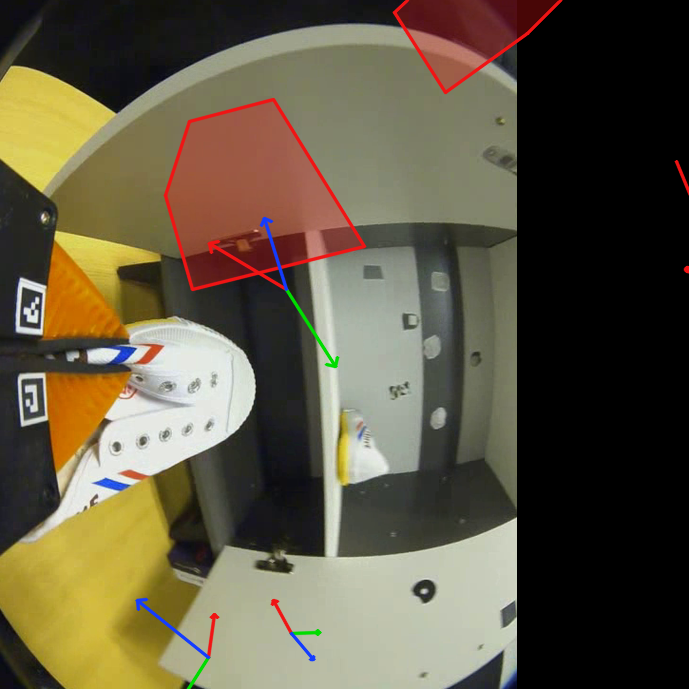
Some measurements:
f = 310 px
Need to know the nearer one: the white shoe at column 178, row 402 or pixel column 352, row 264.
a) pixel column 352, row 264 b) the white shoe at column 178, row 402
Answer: b
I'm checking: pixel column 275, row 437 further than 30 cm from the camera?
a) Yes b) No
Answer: a
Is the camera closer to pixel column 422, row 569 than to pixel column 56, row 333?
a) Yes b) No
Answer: b
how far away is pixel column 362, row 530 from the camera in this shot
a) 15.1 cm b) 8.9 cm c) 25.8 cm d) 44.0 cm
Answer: d
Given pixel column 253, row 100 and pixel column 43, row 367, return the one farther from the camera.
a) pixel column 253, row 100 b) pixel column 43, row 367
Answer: a
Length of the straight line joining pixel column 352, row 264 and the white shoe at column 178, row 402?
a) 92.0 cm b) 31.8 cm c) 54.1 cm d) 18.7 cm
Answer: c
